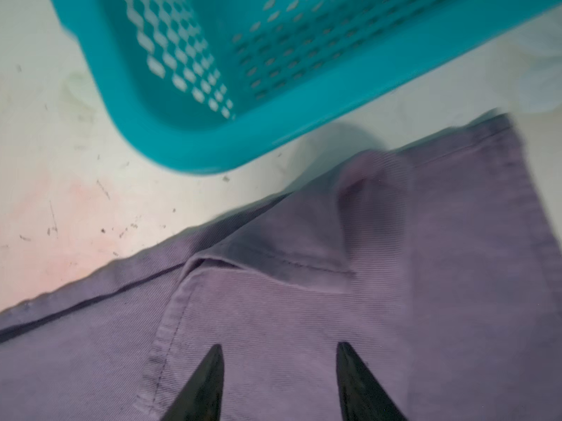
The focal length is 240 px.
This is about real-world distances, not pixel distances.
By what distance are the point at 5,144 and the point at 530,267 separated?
42.7cm

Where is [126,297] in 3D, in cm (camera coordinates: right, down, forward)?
(-12.5, 6.6, 18.6)

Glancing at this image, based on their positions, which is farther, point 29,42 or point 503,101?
point 29,42

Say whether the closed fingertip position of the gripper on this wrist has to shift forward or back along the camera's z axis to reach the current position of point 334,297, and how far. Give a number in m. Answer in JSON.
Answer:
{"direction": "forward", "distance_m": 0.084}

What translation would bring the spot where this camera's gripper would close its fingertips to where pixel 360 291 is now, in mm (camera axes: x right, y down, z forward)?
(61, 3, 84)

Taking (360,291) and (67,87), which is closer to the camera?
(360,291)

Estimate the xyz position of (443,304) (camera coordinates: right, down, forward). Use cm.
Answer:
(11.8, 6.4, 17.5)

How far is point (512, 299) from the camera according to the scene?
17.3 cm

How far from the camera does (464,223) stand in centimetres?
17.6

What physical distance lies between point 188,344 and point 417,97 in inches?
9.80

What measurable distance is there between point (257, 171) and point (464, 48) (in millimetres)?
133

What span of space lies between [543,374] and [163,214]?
0.985 feet

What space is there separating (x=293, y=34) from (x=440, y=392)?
10.69 inches

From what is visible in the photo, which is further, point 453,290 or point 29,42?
point 29,42

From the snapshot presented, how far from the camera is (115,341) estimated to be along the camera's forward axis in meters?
0.185

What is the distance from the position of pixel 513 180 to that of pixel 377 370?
6.38 inches

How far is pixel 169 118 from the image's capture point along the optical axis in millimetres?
90

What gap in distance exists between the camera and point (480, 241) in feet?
0.575

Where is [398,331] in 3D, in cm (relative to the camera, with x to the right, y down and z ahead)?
(8.6, 8.3, 17.5)

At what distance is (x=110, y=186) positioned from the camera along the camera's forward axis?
0.192 meters

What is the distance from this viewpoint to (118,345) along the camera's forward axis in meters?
0.185

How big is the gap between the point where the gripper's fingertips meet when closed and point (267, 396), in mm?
117

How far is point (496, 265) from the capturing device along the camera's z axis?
0.174 meters

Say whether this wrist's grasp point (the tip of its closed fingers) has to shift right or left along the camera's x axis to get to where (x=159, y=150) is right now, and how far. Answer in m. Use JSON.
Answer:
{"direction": "left", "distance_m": 0.041}

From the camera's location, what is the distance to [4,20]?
7.99 inches
